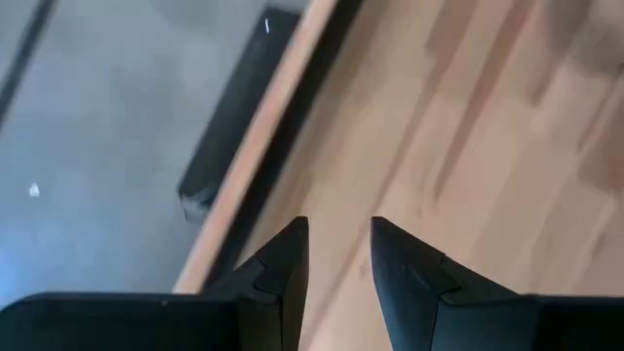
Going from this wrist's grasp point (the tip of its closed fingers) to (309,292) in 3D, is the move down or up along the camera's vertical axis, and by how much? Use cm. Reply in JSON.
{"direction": "down", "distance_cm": 8.7}

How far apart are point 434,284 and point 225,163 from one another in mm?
629

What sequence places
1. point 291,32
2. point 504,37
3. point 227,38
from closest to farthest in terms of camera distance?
1. point 504,37
2. point 291,32
3. point 227,38

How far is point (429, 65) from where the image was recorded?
286mm

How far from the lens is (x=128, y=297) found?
1.37 inches

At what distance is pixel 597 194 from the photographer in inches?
10.66

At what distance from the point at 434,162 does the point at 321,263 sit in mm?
139

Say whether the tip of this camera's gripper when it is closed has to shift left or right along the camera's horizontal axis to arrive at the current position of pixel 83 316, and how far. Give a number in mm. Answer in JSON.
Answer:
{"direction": "left", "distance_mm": 35}

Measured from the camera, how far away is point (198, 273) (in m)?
0.295

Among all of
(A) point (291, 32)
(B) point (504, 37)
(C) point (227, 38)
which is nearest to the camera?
(B) point (504, 37)

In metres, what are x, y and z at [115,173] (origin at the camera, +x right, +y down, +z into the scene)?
(-0.777, -0.020, 1.227)

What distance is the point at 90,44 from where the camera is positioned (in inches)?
49.01

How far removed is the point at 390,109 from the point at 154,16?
4.234 feet

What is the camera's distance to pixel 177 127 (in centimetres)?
120.2

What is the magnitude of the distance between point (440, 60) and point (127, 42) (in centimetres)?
133.9

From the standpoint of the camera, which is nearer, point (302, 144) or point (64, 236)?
point (302, 144)

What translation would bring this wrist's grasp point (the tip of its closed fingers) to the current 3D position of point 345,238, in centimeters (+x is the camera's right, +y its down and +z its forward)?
(1.9, 3.7, 18.2)

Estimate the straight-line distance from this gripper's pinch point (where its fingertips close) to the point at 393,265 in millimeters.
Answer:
31

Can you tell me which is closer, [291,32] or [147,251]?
[291,32]

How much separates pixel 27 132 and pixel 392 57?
1.576 meters

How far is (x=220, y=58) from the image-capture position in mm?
1188

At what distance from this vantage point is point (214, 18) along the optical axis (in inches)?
46.99

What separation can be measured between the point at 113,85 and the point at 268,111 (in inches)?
48.76

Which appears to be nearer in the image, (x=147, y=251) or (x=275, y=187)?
(x=275, y=187)

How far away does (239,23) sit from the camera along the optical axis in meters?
1.184

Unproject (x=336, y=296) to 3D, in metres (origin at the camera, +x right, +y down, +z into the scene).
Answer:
(0.021, 0.110, 0.292)

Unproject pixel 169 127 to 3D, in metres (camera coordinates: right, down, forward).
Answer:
(-0.555, -0.195, 1.206)
